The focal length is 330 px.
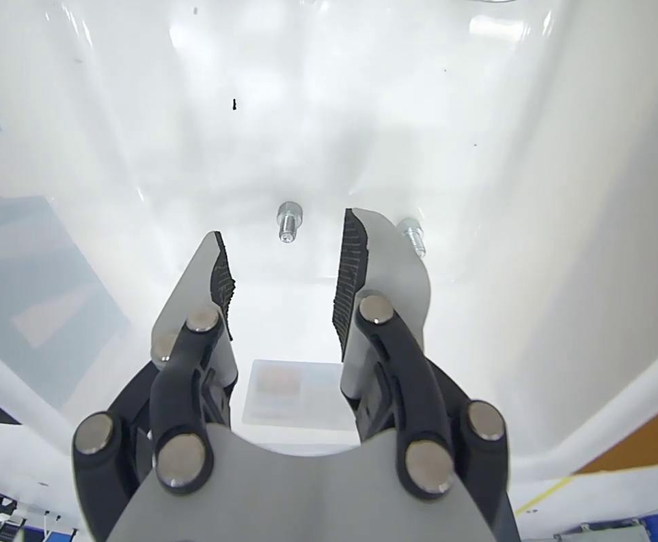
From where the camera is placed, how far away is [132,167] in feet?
0.473

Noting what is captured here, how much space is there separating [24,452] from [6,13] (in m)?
3.905

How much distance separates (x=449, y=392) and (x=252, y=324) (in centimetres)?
17.2

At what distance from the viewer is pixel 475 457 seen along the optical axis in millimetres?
68

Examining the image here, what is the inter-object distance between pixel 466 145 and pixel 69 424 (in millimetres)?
193

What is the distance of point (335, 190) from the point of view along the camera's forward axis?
15.3 centimetres

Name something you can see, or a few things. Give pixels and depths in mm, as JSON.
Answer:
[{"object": "bolt", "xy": [286, 222], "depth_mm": 152}, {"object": "shallow glossy white tray", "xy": [606, 178], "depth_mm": 150}]

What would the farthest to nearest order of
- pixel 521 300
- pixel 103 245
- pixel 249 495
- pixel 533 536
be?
pixel 533 536
pixel 521 300
pixel 103 245
pixel 249 495

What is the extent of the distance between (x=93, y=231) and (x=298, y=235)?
11.4 cm

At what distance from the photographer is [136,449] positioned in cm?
6.8

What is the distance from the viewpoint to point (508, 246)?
0.586 ft

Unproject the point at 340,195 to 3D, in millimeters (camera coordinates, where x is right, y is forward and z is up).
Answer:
(3, 155, 36)

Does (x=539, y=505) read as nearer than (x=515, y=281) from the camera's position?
No

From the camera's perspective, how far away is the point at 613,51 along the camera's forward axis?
0.367 ft

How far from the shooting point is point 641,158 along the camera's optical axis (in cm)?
13.8

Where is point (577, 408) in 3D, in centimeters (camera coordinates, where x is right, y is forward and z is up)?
(8.2, 11.4, -4.6)

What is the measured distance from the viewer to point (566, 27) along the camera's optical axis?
0.106 meters

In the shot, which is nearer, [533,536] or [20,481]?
[20,481]
